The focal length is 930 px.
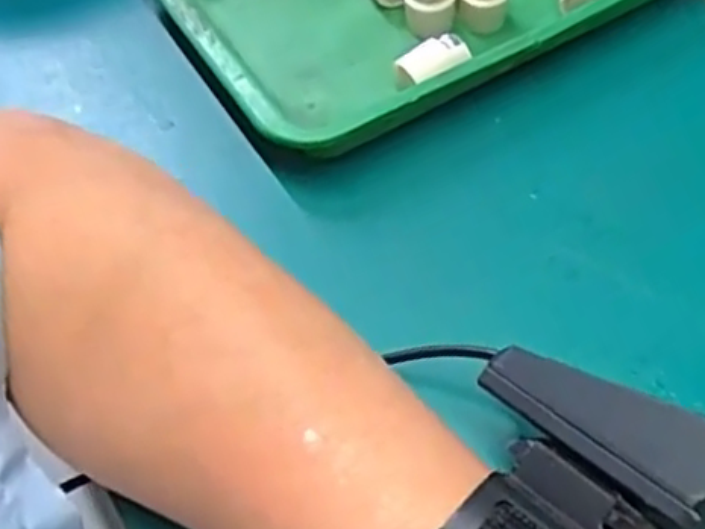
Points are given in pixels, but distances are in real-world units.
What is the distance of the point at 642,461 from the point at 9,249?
0.169 m

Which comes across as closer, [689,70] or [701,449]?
[701,449]

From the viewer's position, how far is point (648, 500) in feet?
0.720

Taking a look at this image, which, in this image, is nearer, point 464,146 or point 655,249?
point 655,249

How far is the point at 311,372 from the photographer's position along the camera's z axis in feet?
0.767

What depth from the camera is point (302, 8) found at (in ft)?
1.332

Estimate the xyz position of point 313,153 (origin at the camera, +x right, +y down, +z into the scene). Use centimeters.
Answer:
(-1.4, -4.1, 34.4)

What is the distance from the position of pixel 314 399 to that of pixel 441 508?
41 mm

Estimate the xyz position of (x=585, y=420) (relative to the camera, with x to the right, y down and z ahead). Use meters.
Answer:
(0.060, 0.040, 0.234)

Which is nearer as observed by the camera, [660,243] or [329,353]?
[329,353]

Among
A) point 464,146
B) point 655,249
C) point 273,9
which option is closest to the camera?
point 655,249

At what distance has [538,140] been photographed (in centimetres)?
34.9

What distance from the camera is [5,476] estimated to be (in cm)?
24.9

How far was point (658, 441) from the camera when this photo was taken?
8.91 inches

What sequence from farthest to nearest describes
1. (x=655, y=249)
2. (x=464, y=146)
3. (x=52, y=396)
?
(x=464, y=146), (x=655, y=249), (x=52, y=396)

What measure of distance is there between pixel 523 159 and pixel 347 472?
0.164 m

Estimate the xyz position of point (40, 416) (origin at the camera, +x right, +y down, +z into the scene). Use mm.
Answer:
(-77, 37, 245)

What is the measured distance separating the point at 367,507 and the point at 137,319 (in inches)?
2.90

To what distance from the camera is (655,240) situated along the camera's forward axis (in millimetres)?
318

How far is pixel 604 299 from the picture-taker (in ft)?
1.013

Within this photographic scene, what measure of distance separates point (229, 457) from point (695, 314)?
0.163 metres

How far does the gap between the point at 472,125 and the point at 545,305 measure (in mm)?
83

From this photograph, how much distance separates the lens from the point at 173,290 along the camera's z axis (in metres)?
0.241
